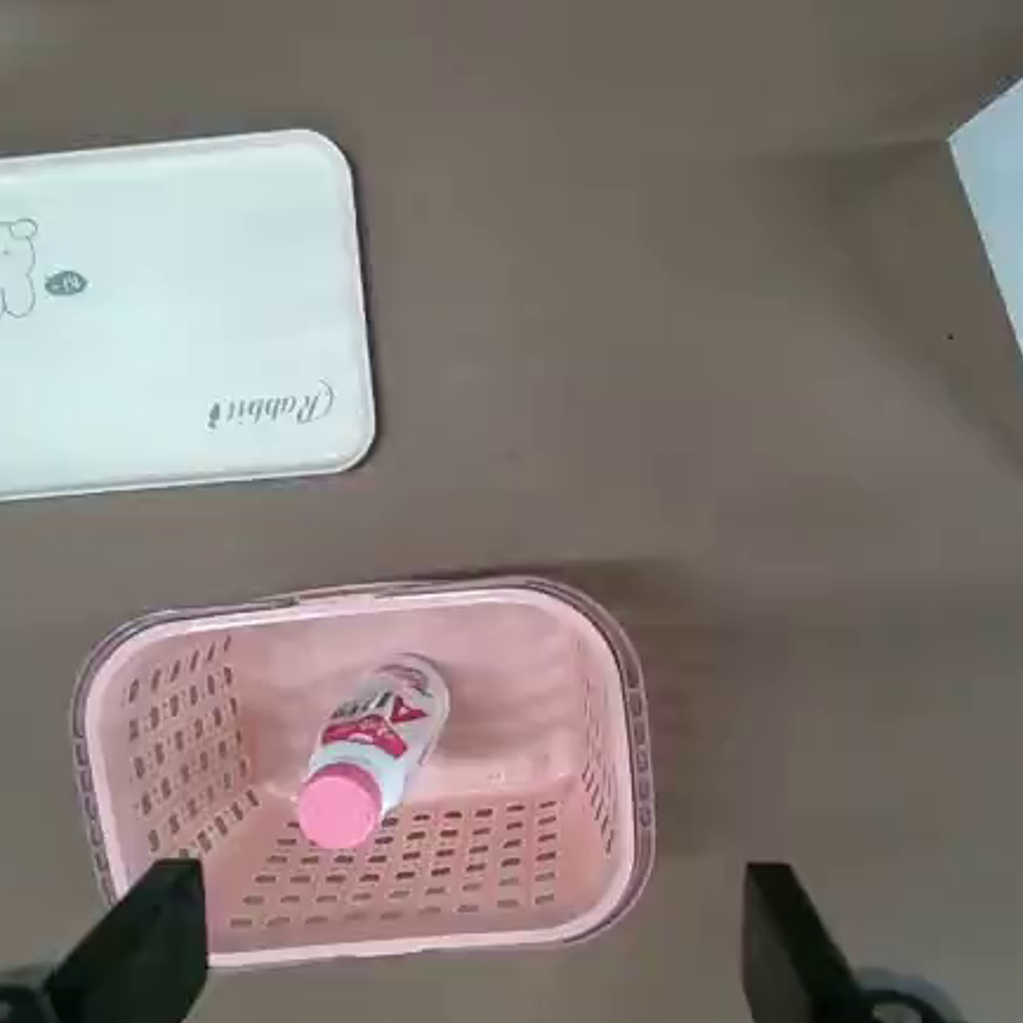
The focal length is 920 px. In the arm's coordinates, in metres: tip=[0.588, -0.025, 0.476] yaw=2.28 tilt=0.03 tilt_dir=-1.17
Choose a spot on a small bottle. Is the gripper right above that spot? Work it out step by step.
Small bottle: pixel (380, 731)
Spot straight below the gripper: (538, 608)
Error right in the image ≈ -0.085 m
Error up in the image ≈ -0.071 m
Image right, in the arm's axes = (cos(yaw), sin(yaw)) = (cos(2.28), sin(2.28)) = (-0.651, 0.759)
Image up, in the arm's axes = (-sin(yaw), cos(yaw)) = (-0.759, -0.651)
Move = error right × image right + error up × image up = -0.085 × (-0.651, 0.759) + (-0.071) × (-0.759, -0.651) = (0.109, -0.018) m
Target = tip + move = (0.588, -0.025) + (0.109, -0.018) = (0.697, -0.043) m
Length of the move = √(0.109² + (-0.018)²) = 0.110 m
Lined up (within 0.02 m)? 0.110 ≥ 0.02, so no
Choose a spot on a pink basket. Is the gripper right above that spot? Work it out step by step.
Pink basket: pixel (517, 842)
Spot straight below the gripper: (538, 608)
Error right in the image ≈ -0.016 m
Error up in the image ≈ -0.168 m
Image right, in the arm's axes = (cos(yaw), sin(yaw)) = (cos(2.28), sin(2.28)) = (-0.651, 0.759)
Image up, in the arm's axes = (-sin(yaw), cos(yaw)) = (-0.759, -0.651)
Move = error right × image right + error up × image up = -0.016 × (-0.651, 0.759) + (-0.168) × (-0.759, -0.651) = (0.138, 0.097) m
Target = tip + move = (0.588, -0.025) + (0.138, 0.097) = (0.726, 0.072) m
Length of the move = √(0.138² + 0.097²) = 0.169 m
Lined up (within 0.02 m)? 0.169 ≥ 0.02, so no
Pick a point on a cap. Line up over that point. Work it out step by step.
Cap: pixel (340, 807)
Spot straight below the gripper: (538, 608)
Error right in the image ≈ -0.095 m
Error up in the image ≈ -0.094 m
Image right, in the arm's axes = (cos(yaw), sin(yaw)) = (cos(2.28), sin(2.28)) = (-0.651, 0.759)
Image up, in the arm's axes = (-sin(yaw), cos(yaw)) = (-0.759, -0.651)
Move = error right × image right + error up × image up = -0.095 × (-0.651, 0.759) + (-0.094) × (-0.759, -0.651) = (0.133, -0.011) m
Target = tip + move = (0.588, -0.025) + (0.133, -0.011) = (0.721, -0.036) m
Length of the move = √(0.133² + (-0.011)²) = 0.133 m
Lined up before the move (within 0.02 m)? 0.133 ≥ 0.02, so no
